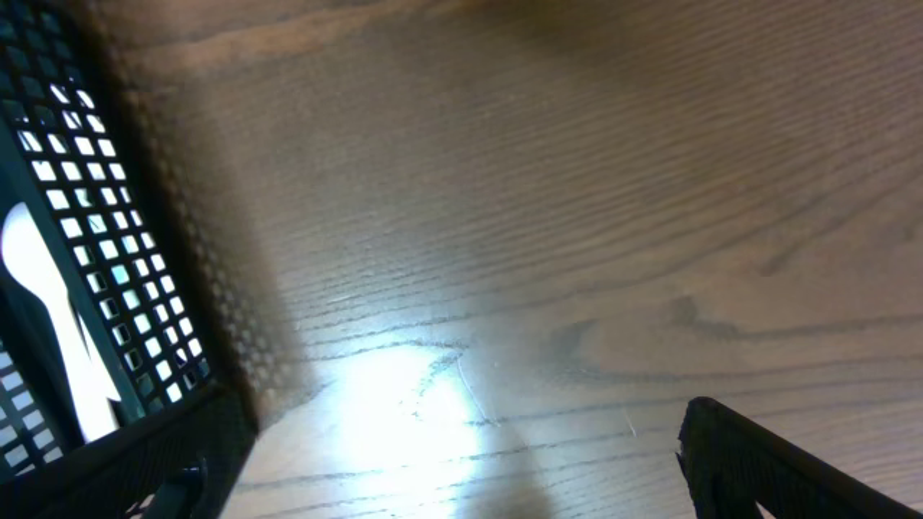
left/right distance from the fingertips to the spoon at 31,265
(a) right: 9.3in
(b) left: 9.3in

b

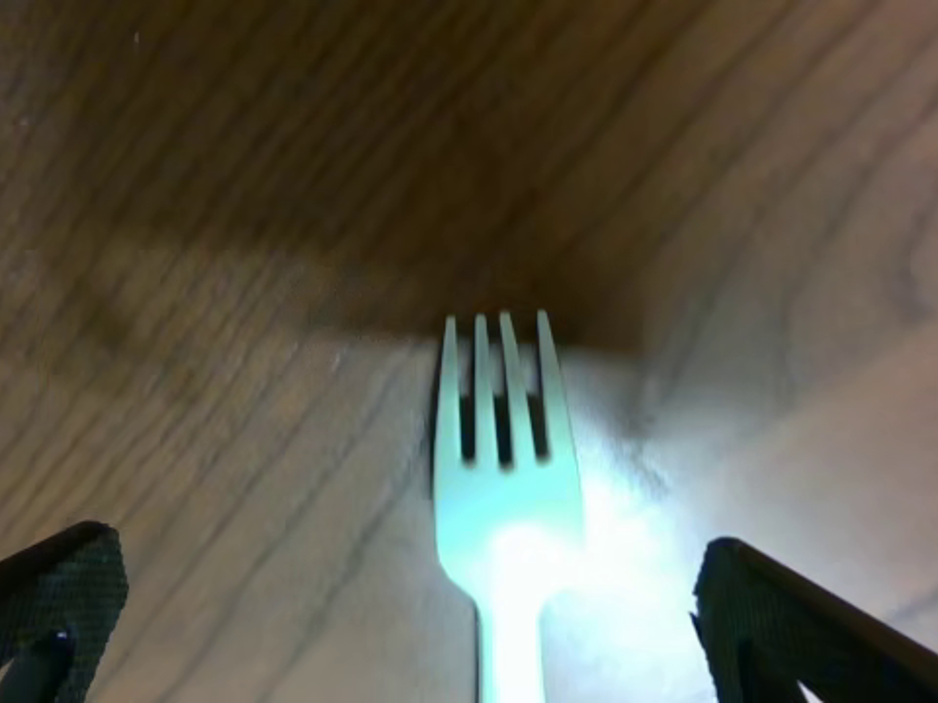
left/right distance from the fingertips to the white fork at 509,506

Right: 0.7in.

